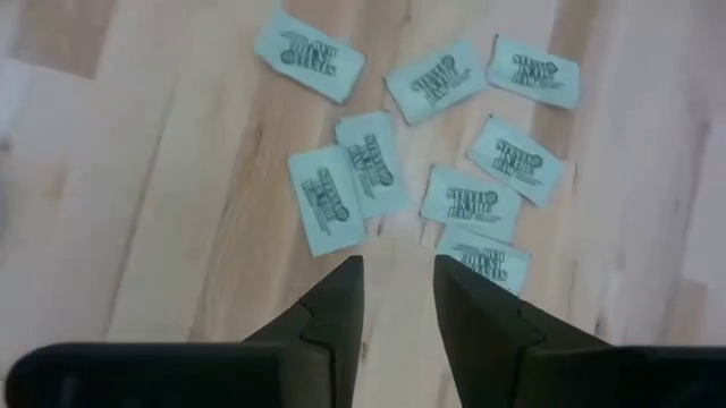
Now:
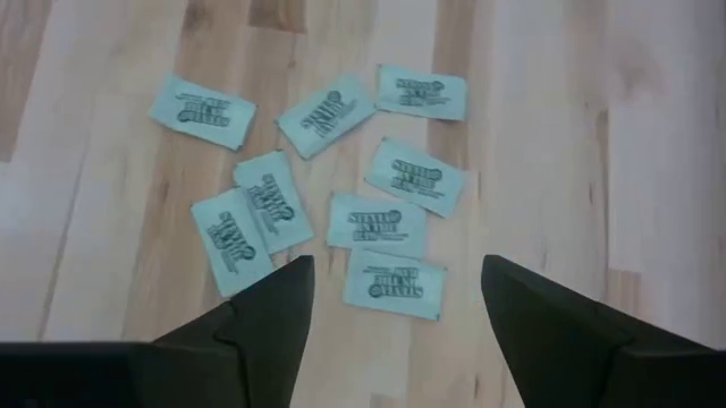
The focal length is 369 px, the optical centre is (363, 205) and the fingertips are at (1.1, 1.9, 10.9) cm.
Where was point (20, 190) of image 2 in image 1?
[104, 112]
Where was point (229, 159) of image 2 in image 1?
[332, 112]
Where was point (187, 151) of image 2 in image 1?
[288, 96]
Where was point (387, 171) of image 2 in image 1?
[490, 150]
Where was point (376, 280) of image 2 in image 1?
[463, 258]
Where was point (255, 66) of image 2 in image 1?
[368, 13]
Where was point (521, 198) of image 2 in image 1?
[611, 198]
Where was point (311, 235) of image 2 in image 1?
[407, 204]
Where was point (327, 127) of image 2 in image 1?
[437, 94]
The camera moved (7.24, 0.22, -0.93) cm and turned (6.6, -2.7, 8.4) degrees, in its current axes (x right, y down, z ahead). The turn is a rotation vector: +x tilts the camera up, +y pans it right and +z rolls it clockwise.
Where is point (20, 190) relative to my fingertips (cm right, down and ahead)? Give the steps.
Same point in image 1: (104, 112)
Lens distortion: small
Corrected for the turn = (104, 112) rotated by (-6.6, 2.7, -8.4) degrees = (126, 194)
Shift in x = 126 − 20 = 106 px
Pixels from centre = 126 − 363 = -237 px
Depth = (focal length × move right − pixels from centre × move ahead) ÷ shift = (369 × 7.24 − (-237) × (-0.93)) ÷ 106 = (2671.56 − 220.41) ÷ 106 = 2451.15 ÷ 106 = 23.1 cm
Right of the camera ≈ -21.7 cm
Down from the camera ≈ -0.9 cm
From the fingertips = (right, down, depth) − fingertips = (-21.7, -0.9, 23.1) − (1.1, 1.9, 10.9) = (-22.8, -2.8, 12.2) cm
Is that point where the fingertips would close? no
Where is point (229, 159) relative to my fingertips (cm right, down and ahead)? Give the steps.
Same point in image 1: (332, 112)
Lens distortion: small
Corrected for the turn = (332, 112) rotated by (-6.6, 2.7, -8.4) degrees = (340, 160)
Shift in x = 340 − 229 = 111 px
Pixels from centre = 340 − 363 = -23 px
Depth = (focal length × move right − pixels from centre × move ahead) ÷ shift = (369 × 7.24 − (-23) × (-0.93)) ÷ 111 = (2671.56 − 21.39) ÷ 111 = 2650.17 ÷ 111 = 23.9 cm
Right of the camera = (x − centre x) × depth ÷ focal length = (229 − 363) × 23.9 ÷ 369 = -8.7 cm
Down from the camera = (y − centre y) × depth ÷ focal length = (159 − 205) × 23.9 ÷ 369 = -3.0 cm
From the fingertips = (right, down, depth) − fingertips = (-8.7, -3.0, 23.9) − (1.1, 1.9, 10.9) = (-9.8, -4.9, 13.0) cm
Is that point where the fingertips would close? no
